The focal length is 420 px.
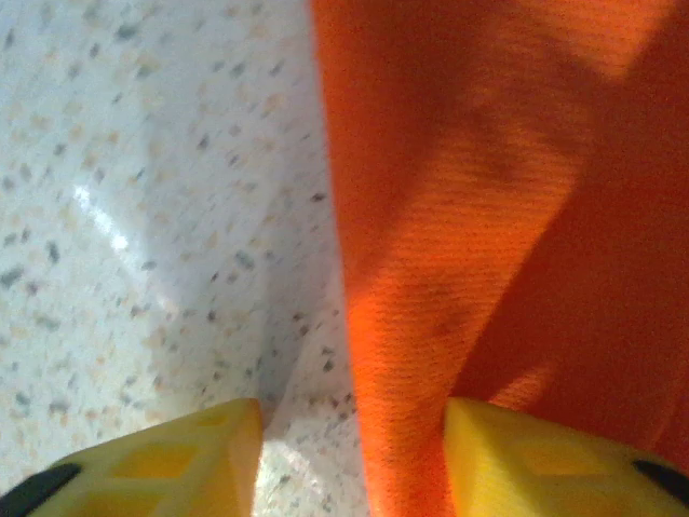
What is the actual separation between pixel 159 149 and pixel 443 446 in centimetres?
8.8

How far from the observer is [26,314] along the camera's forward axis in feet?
0.284

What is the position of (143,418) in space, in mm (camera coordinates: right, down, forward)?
(-45, 35, 93)

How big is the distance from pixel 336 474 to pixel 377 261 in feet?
0.172

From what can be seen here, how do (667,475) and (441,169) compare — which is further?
(441,169)

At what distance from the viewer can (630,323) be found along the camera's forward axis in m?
0.093

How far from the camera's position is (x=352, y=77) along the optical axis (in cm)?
8.0

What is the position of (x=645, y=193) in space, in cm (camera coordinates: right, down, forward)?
(6.4, -1.4, 8.9)

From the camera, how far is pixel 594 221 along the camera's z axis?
9.0 centimetres

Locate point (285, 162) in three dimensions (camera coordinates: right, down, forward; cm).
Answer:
(-1.2, -1.9, 8.4)

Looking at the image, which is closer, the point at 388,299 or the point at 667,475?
the point at 667,475

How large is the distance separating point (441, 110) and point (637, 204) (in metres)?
0.048

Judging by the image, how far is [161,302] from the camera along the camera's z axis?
8.8 cm

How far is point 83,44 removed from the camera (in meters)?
0.078

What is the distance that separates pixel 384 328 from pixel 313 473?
0.133ft

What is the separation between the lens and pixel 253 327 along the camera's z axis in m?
0.090

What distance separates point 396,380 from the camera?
89 millimetres

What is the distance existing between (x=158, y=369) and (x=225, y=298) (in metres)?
0.022

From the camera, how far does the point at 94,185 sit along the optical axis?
8.3cm

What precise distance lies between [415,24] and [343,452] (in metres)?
0.092
